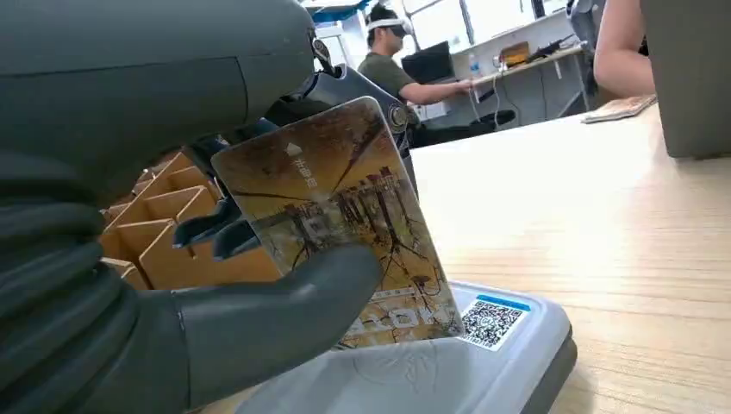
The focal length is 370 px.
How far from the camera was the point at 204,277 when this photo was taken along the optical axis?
0.639ft

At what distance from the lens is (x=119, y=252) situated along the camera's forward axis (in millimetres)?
259
